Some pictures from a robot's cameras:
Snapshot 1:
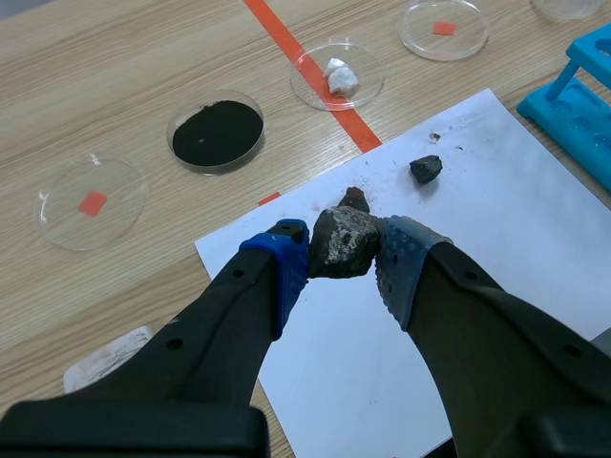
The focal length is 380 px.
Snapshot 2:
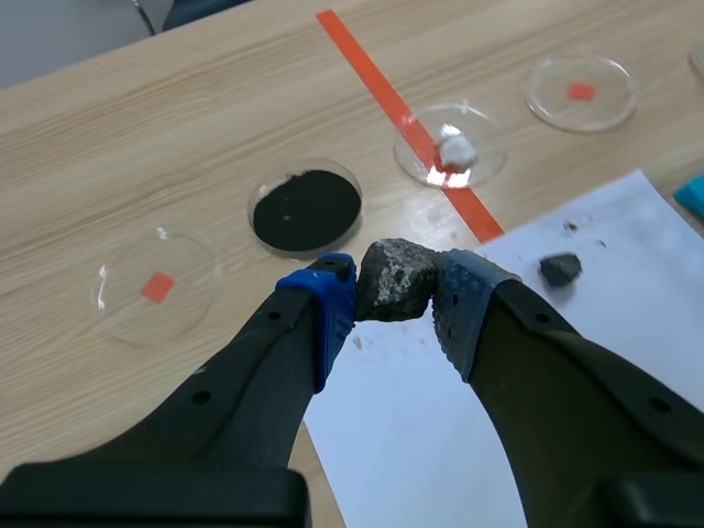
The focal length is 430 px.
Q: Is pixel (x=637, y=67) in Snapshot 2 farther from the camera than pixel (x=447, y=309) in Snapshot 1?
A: yes
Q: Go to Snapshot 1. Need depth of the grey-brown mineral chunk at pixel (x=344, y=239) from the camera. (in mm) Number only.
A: 128
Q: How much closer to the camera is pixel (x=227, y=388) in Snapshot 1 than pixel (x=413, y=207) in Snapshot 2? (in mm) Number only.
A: 246
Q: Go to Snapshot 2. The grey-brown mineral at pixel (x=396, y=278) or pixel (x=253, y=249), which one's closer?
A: grey-brown mineral at pixel (x=396, y=278)
